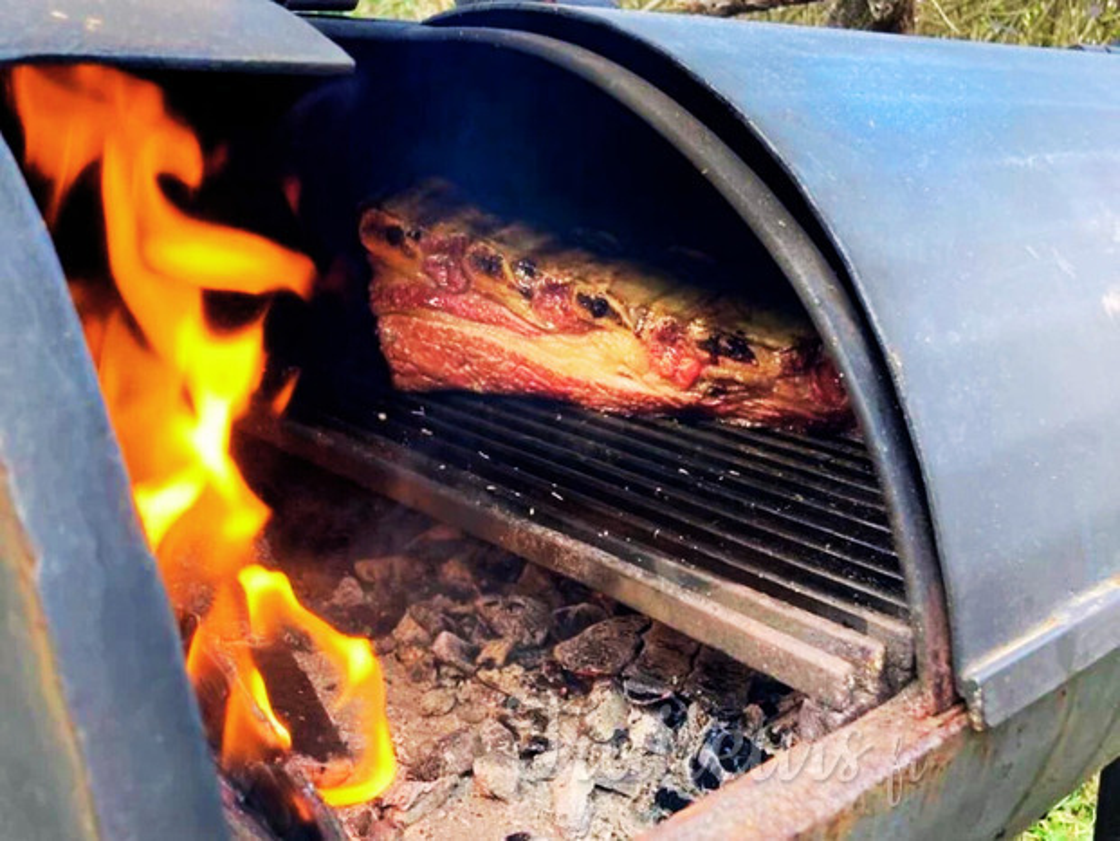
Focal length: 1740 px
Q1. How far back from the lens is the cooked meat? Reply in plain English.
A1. It's 0.840 meters away.

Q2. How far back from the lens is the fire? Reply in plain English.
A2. It's 0.830 meters away.

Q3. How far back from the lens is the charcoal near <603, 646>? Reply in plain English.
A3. It's 0.826 meters away.

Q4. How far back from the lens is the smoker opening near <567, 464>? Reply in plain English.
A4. It's 0.821 meters away.

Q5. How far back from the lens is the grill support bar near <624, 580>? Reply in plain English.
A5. It's 0.715 meters away.

